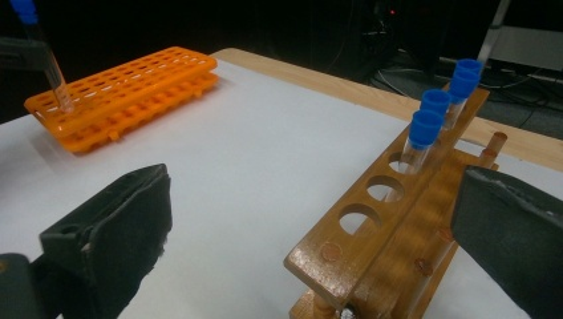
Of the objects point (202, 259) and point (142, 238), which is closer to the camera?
point (142, 238)

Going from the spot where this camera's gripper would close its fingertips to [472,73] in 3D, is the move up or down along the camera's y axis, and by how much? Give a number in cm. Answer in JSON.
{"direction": "up", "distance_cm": 6.5}

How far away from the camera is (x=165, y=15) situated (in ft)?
3.509

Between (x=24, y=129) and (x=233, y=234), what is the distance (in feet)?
1.275

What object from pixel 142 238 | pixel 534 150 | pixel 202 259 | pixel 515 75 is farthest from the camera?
pixel 515 75

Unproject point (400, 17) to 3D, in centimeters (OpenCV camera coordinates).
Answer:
(76.5, -90.3, 183.8)

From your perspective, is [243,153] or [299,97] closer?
[243,153]

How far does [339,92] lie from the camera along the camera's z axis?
48.5 centimetres

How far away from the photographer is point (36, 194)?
315 mm

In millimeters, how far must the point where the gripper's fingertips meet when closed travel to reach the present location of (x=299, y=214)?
165

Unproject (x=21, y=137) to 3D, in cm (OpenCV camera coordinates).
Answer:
(-36.7, -3.0, 40.6)

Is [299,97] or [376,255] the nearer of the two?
[376,255]

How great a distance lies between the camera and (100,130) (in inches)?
14.40

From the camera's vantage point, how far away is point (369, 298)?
0.638 feet

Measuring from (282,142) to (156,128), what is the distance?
0.183 meters

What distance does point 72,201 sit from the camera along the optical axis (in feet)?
0.996

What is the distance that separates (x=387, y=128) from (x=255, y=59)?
14.25 inches

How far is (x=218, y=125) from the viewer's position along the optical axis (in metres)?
0.396

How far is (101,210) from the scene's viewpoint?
0.062 meters

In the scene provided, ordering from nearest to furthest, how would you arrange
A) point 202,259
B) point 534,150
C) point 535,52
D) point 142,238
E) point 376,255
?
point 142,238
point 376,255
point 202,259
point 534,150
point 535,52

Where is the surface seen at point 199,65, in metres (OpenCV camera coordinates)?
(-0.124, -0.143, 0.442)

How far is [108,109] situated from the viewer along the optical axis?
0.359 metres

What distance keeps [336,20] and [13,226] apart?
147.6 cm

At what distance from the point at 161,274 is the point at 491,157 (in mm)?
270

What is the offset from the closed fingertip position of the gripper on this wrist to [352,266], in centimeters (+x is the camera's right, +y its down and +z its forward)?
(2.6, 4.5, 2.6)

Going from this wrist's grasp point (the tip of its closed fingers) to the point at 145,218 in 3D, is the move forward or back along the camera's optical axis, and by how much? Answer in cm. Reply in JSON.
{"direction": "back", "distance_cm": 4.0}

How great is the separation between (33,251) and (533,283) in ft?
1.132
